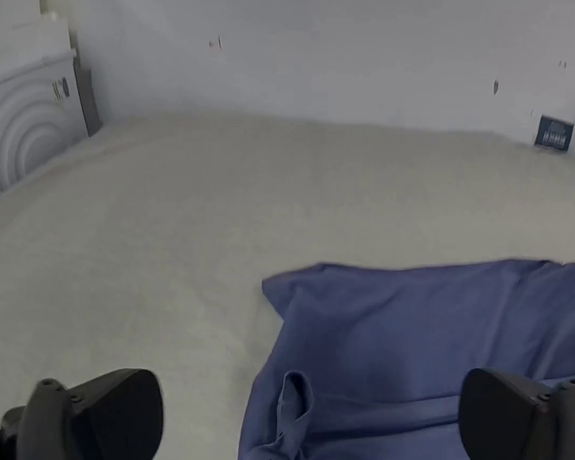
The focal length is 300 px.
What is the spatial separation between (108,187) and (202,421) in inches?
21.06

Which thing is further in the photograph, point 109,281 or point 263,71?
point 263,71

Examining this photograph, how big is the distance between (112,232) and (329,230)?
1.159 feet

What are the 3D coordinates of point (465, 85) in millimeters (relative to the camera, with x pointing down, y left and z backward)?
(-495, -598, -826)

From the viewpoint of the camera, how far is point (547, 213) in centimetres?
45.4

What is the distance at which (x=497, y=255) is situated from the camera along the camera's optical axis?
37.6cm

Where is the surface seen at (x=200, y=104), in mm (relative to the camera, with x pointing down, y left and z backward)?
(-479, 340, -1065)

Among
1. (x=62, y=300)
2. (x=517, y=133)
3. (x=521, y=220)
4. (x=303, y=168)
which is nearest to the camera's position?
(x=62, y=300)

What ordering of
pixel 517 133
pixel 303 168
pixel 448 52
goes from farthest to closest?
pixel 517 133 > pixel 448 52 > pixel 303 168

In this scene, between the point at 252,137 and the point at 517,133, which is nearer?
the point at 252,137

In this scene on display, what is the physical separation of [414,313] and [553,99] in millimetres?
1106

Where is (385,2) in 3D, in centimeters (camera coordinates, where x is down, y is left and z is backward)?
(-71.7, -29.2, -73.6)

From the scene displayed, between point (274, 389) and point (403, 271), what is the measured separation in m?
0.218

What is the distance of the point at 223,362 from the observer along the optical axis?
27.8 centimetres

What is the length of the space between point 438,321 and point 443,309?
1.9cm

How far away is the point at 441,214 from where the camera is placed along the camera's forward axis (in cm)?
46.5

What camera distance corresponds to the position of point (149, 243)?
42.7cm

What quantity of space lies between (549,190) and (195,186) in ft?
2.615

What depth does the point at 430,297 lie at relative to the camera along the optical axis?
1.058 feet

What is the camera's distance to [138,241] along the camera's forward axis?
42.8 centimetres

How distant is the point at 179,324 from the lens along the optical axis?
31.4 centimetres

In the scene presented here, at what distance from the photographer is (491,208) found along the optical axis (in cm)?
47.7

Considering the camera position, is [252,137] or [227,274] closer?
[227,274]
